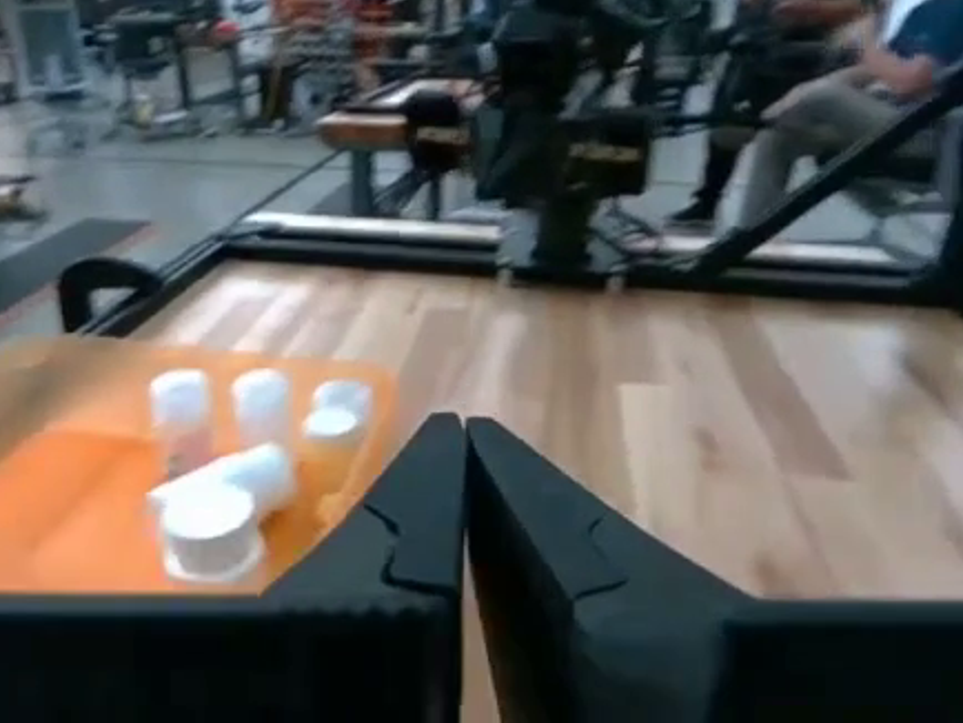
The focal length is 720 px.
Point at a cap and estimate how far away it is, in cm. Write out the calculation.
Position in the image: (214, 548)
Edges: (163, 532), (258, 532)
Size in pixels = 258 − 163 = 95 px
True size ≈ 3.8 cm
Distance from the camera = focal length × true size / size in pixels = 720 × 3.8 / 95 = 28.8 cm
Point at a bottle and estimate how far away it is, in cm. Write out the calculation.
Position in the image: (180, 393)
Edges: (154, 426), (212, 421)
Size in pixels = √((212 − 154)² + (426 − 421)²) = 58 px
True size ≈ 3.2 cm
Distance from the camera = focal length × true size / size in pixels = 720 × 3.2 / 58 = 39.7 cm
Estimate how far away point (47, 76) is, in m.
4.780
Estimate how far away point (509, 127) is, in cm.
51.2
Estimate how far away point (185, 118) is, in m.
5.059
